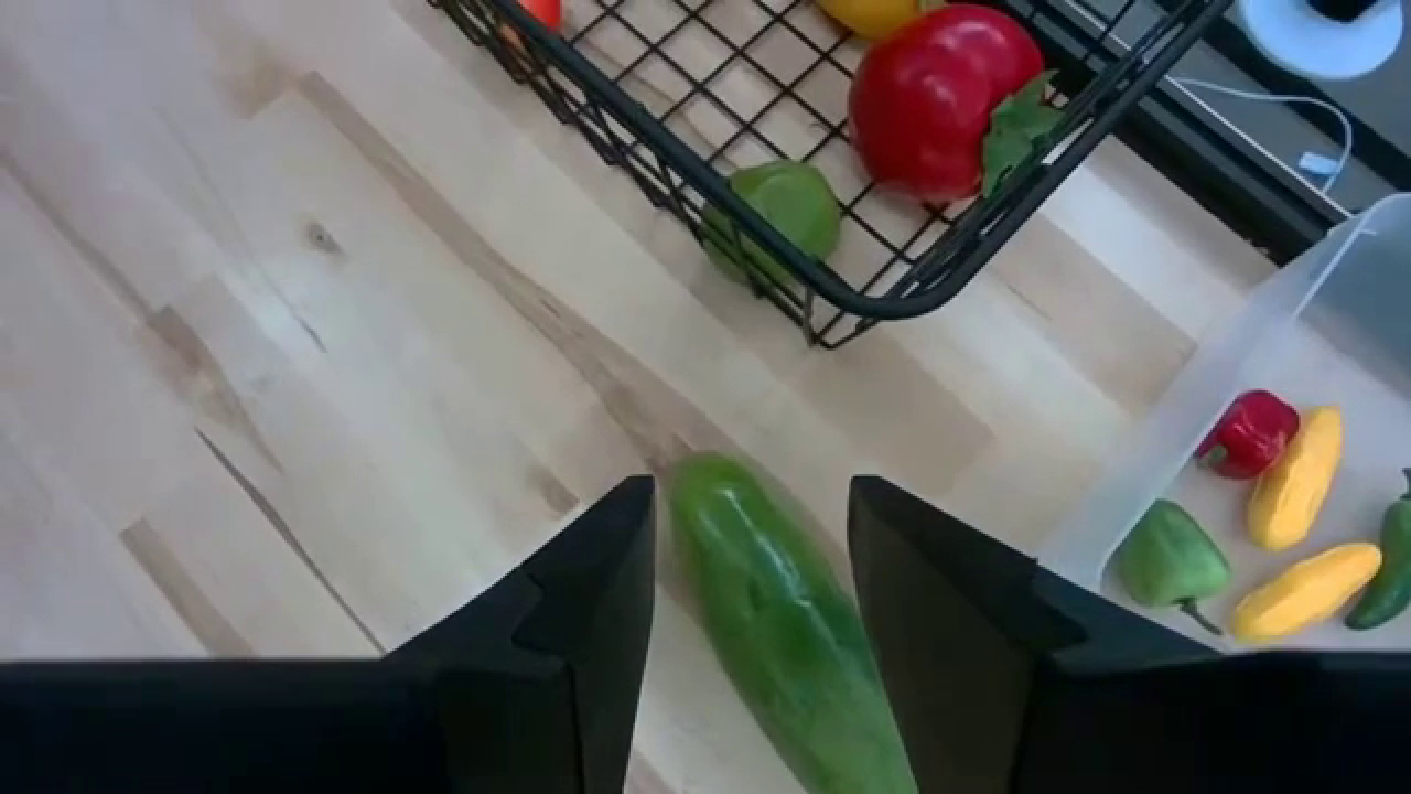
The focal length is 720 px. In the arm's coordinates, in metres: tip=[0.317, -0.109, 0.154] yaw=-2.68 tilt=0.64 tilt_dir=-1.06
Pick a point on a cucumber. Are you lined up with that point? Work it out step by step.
Cucumber: pixel (781, 620)
Going straight down, the gripper lands at: (746, 558)
Offset right in the picture ≈ 0.011 m
Offset up in the picture ≈ -0.019 m
Picture right, in the arm's axes = (cos(yaw), sin(yaw)) = (cos(-2.68), sin(-2.68)) = (-0.895, -0.445)
Picture up, in the arm's axes = (-sin(yaw), cos(yaw)) = (0.445, -0.895)
Move = offset right · picture right + offset up · picture up = 0.011 · (-0.895, -0.445) + (-0.019) · (0.445, -0.895) = (-0.018, 0.012) m
Target = tip + move = (0.317, -0.109) + (-0.018, 0.012) = (0.299, -0.097) m
Length of the move = √((-0.018)² + 0.012²) = 0.022 m
Lined up (within 0.02 m)? 0.022 ≥ 0.02, so no
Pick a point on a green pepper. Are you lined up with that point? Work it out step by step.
Green pepper: pixel (1173, 565)
Going straight down, the gripper lands at: (746, 558)
Offset right in the picture ≈ 0.145 m
Offset up in the picture ≈ -0.002 m
Picture right, in the arm's axes = (cos(yaw), sin(yaw)) = (cos(-2.68), sin(-2.68)) = (-0.895, -0.445)
Picture up, in the arm's axes = (-sin(yaw), cos(yaw)) = (0.445, -0.895)
Move = offset right · picture right + offset up · picture up = 0.145 · (-0.895, -0.445) + (-0.002) · (0.445, -0.895) = (-0.131, -0.063) m
Target = tip + move = (0.317, -0.109) + (-0.131, -0.063) = (0.186, -0.172) m
Length of the move = √((-0.131)² + (-0.063)²) = 0.145 m
Lined up (within 0.02 m)? 0.145 ≥ 0.02, so no
